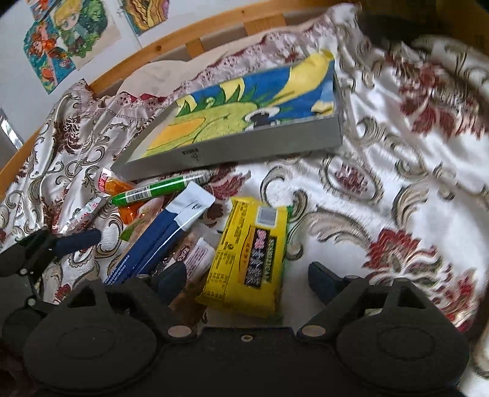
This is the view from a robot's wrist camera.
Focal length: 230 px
Question: If the rule is 'grab the green tube unless it is closer to the camera than the yellow snack packet located at 243,282', should the green tube be grabbed?
Answer: yes

Question: A helper must lay a rope straight from the camera to one object. Which requires the shortest rope, the yellow snack packet located at 243,282 or the green tube?
Answer: the yellow snack packet

Question: To get the green tube centred in the shot as soon as possible, should the camera turn right or left?
Answer: left

